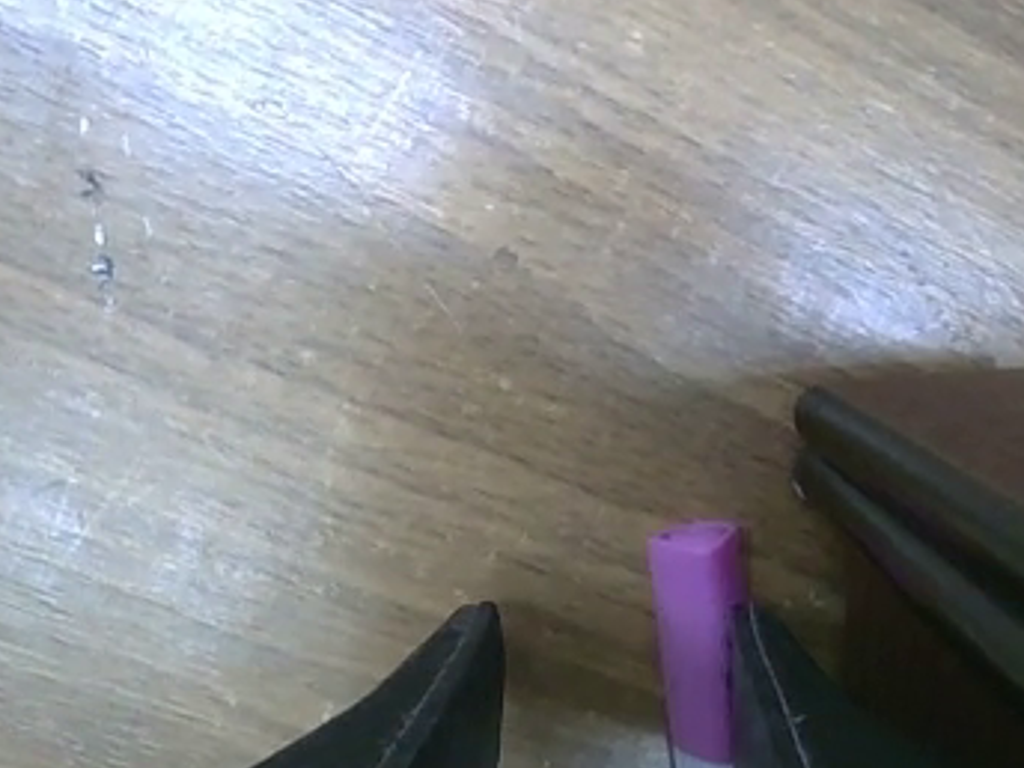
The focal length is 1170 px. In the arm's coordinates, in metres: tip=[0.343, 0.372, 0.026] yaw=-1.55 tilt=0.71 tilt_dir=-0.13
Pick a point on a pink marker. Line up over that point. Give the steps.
Pink marker: at (695, 558)
Where the gripper would land: (606, 615)
Offset right in the image: about 0.011 m
Offset up in the image: about 0.009 m
Image right, in the arm's axes = (cos(yaw), sin(yaw)) = (cos(-1.55), sin(-1.55)) = (0.021, -1.000)
Image up, in the arm's axes = (-sin(yaw), cos(yaw)) = (1.000, 0.021)
Move = offset right * image right + offset up * image up = 0.011 * (0.021, -1.000) + 0.009 * (1.000, 0.021) = (0.009, -0.011) m
Goal = tip + move = (0.343, 0.372) + (0.009, -0.011) = (0.352, 0.361) m
Length of the move = sqrt(0.009^2 + (-0.011)^2) = 0.014 m
Lined up already (within 0.02 m)? 0.014 < 0.02, so yes
